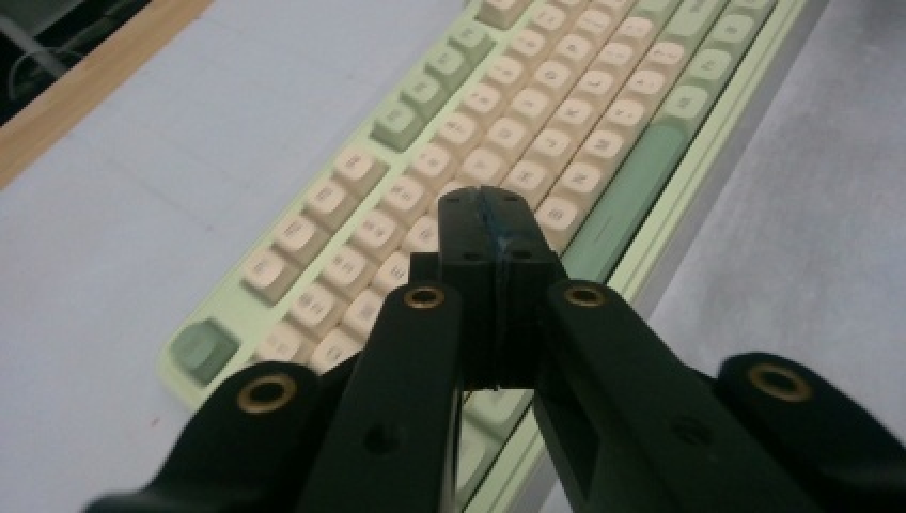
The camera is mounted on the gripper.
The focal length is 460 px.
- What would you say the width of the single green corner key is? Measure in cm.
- 2.0 cm
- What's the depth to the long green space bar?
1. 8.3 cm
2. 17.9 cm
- 2
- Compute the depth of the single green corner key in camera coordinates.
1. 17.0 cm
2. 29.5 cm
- 1
